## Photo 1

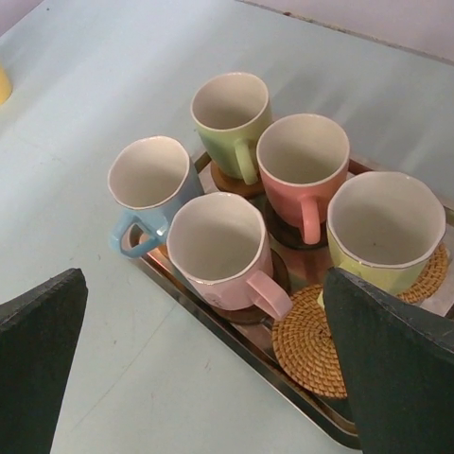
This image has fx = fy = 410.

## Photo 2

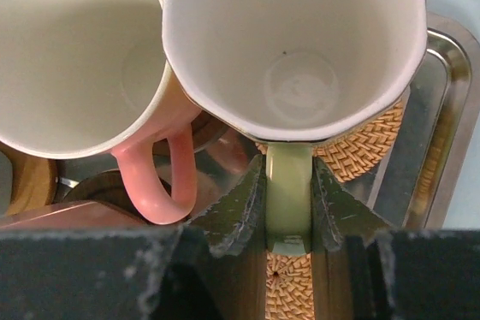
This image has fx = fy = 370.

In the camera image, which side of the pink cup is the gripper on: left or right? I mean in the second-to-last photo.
Left
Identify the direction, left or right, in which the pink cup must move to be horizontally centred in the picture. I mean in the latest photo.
Right
